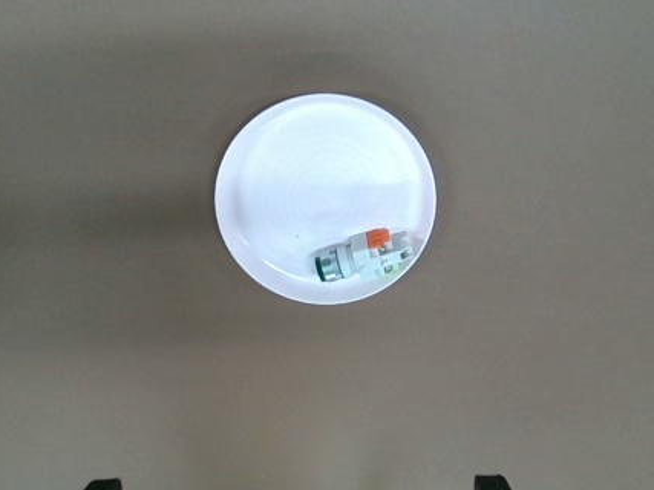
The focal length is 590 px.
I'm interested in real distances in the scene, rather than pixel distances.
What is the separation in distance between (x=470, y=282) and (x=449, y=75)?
7.33 inches

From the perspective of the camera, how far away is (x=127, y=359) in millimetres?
582

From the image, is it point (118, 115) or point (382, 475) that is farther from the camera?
point (382, 475)

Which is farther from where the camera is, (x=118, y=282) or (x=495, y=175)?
(x=118, y=282)

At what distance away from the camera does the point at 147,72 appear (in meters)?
0.478

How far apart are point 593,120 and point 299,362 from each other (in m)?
0.342

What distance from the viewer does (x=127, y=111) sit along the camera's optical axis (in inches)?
19.29

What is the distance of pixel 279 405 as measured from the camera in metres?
0.601

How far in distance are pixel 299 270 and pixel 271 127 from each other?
12.9 cm

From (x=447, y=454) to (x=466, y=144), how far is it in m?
0.334

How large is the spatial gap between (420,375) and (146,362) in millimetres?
272

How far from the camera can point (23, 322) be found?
22.32 inches

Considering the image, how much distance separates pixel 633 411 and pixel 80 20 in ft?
2.062

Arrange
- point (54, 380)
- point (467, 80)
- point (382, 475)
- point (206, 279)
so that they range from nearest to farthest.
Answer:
point (467, 80)
point (206, 279)
point (54, 380)
point (382, 475)

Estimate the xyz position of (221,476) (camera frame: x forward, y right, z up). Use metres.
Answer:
(0.639, -0.116, -0.255)

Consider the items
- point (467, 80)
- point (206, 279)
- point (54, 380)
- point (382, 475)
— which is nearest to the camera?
point (467, 80)

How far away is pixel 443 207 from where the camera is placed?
517mm

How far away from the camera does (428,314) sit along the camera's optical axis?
1.831ft

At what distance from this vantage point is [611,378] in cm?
58.4

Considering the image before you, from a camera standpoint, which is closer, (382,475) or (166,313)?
(166,313)

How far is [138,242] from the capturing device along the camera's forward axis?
0.534 meters

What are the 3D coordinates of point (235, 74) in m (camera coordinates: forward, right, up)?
(0.478, -0.073, 0.135)

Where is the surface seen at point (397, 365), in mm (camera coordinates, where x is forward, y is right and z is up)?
(581, 70, -119)
